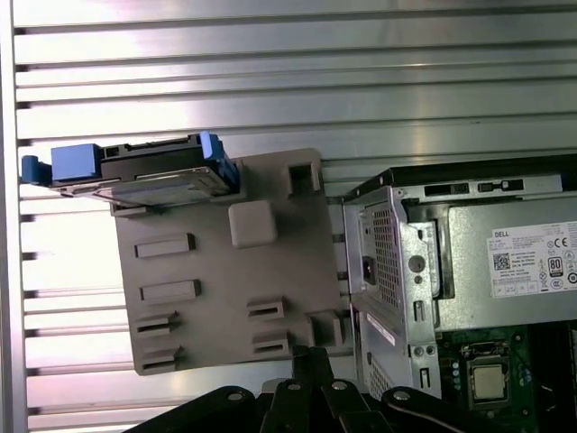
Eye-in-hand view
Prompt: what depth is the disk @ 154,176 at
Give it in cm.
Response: 22.1 cm

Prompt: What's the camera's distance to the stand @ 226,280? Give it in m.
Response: 0.364 m

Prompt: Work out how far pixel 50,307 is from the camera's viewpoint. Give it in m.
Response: 0.367 m

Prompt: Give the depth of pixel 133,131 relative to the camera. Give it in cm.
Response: 37.4 cm

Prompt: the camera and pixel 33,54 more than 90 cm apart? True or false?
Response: False

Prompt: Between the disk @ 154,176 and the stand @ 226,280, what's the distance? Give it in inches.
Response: 6.7 in

